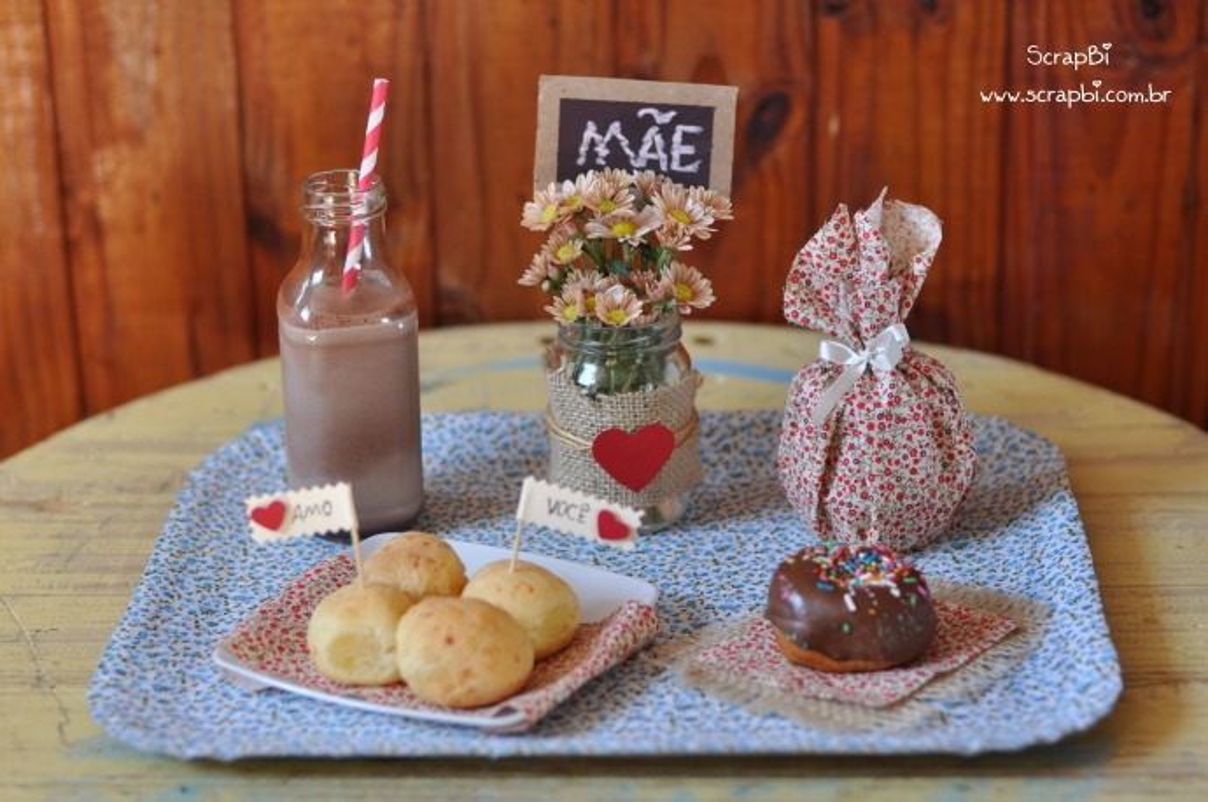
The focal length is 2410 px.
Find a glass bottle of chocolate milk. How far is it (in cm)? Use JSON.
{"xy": [351, 359], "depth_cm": 109.1}
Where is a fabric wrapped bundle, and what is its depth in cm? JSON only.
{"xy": [870, 389], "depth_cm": 107.0}
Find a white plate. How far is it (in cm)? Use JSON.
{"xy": [473, 557], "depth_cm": 108.6}
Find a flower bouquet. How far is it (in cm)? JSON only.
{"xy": [622, 331], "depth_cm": 109.2}
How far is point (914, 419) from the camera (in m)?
1.067
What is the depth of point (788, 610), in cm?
98.2
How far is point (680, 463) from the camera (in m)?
1.125
